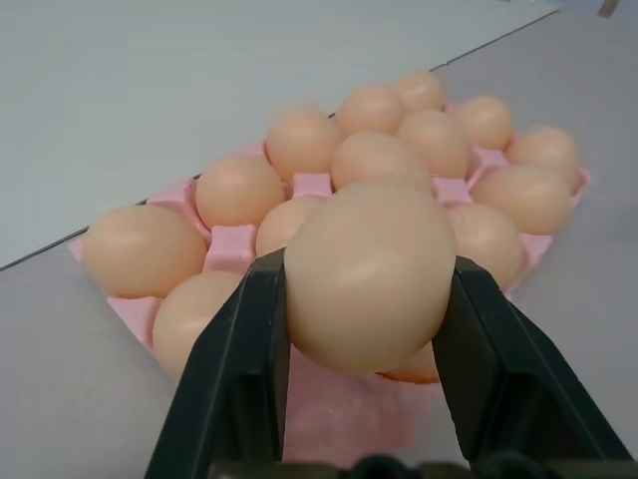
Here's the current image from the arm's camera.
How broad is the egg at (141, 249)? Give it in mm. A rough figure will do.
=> 41
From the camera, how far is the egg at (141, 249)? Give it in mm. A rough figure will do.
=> 136
